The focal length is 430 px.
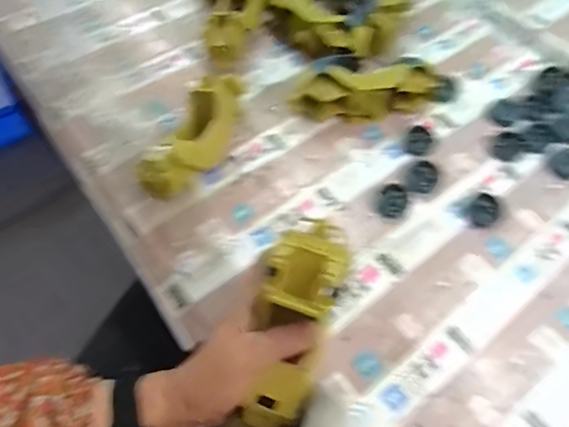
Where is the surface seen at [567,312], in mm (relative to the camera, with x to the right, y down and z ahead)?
(283, 99, 423)

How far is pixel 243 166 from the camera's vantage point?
19.76 inches

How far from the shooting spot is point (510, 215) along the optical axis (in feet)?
1.53

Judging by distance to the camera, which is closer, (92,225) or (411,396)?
(411,396)

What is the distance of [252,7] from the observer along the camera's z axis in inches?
23.21

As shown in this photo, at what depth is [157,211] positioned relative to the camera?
0.47m

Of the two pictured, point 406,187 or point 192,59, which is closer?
point 406,187

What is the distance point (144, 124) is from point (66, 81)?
134mm

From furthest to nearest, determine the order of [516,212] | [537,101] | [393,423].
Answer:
[537,101], [516,212], [393,423]

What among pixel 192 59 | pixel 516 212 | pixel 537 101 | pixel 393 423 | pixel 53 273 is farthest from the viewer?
pixel 53 273

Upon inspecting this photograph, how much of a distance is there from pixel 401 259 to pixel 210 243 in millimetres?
198

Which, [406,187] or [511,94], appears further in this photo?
[511,94]

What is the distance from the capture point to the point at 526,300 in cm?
42.5

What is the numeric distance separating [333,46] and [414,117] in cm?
13.5

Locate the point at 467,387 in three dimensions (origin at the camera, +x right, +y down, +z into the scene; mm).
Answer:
(166, 158, 385)

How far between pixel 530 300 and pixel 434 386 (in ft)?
0.45

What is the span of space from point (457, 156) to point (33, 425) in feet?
1.55

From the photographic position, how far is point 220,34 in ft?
1.83

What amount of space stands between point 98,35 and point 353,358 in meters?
0.55

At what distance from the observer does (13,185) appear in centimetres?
139.2

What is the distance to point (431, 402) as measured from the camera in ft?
1.24

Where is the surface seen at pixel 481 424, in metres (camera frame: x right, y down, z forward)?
(0.174, 0.186, 0.372)

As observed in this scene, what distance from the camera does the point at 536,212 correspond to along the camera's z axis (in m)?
0.47
